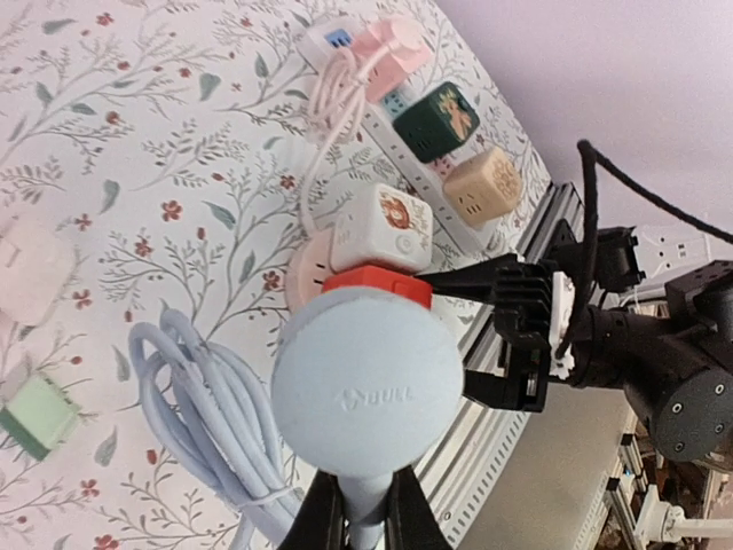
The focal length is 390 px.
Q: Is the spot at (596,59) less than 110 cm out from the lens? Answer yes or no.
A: yes
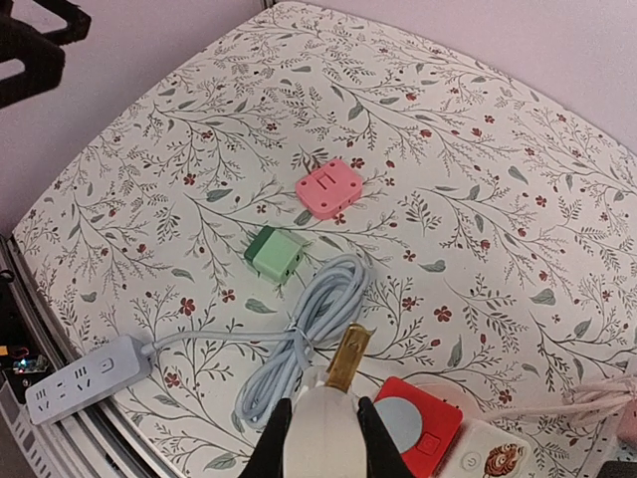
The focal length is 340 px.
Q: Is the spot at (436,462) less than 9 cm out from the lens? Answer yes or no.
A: no
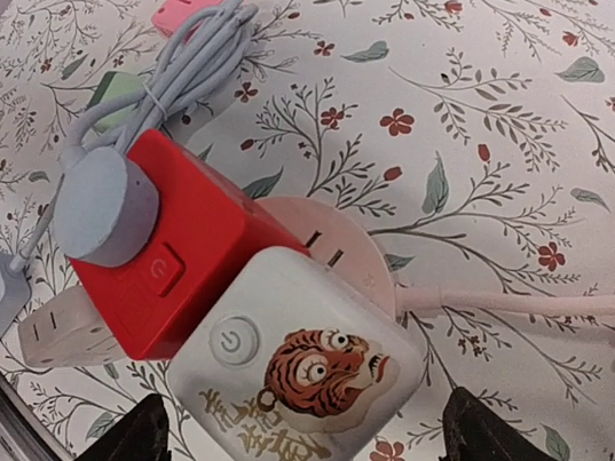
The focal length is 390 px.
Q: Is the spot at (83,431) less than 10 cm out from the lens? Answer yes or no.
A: no
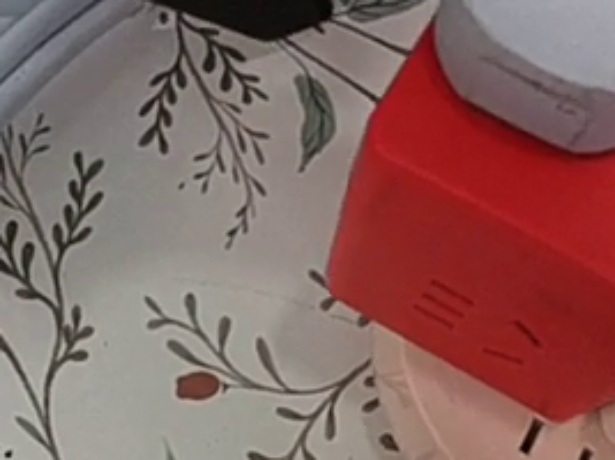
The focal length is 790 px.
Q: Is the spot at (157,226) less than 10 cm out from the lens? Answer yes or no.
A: no
